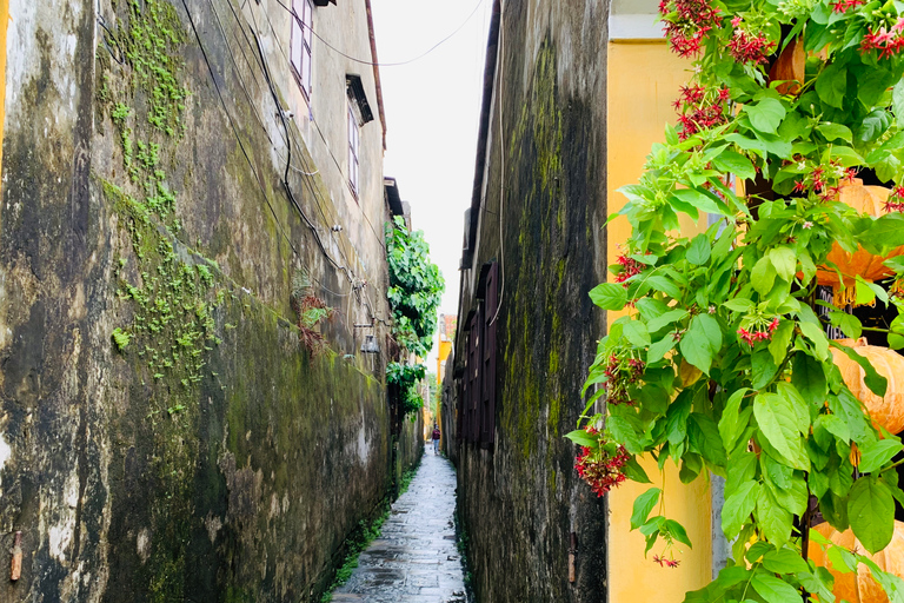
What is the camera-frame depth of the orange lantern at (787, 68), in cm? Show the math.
Edge pixels: (799, 35), (796, 94)
Physical size across the view ≈ 14.1 cm
Size in the image = sqrt((799 - 796)^2 + (94 - 35)^2) = 59 px
Focal length ≈ 690 px
Distance from the camera = focal length * physical size / size in the image = 690 * 14.1 / 59 = 164.9 cm
